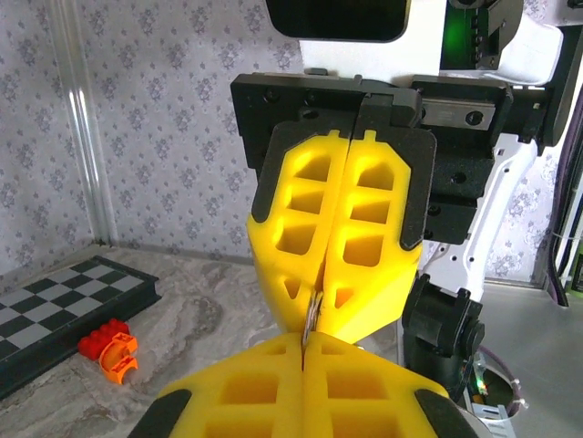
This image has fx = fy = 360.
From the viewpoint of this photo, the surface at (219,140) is 78 centimetres away.
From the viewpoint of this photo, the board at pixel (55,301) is 56 centimetres away.
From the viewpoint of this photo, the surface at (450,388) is 44 centimetres away.
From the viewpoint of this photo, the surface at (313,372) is 7 centimetres away.
